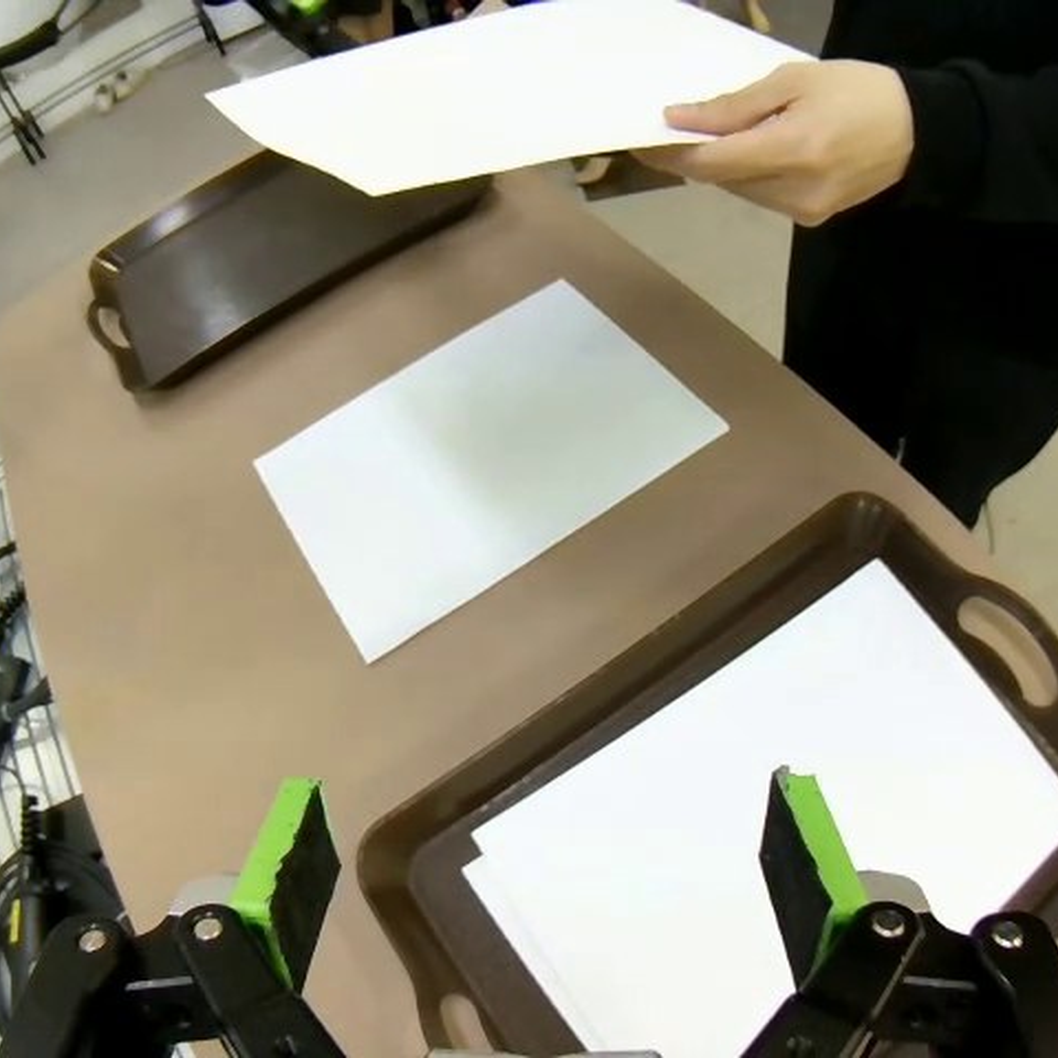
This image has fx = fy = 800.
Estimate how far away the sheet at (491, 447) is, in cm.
59.4
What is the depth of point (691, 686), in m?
0.46
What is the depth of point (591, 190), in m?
2.11
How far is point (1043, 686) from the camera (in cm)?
41.6
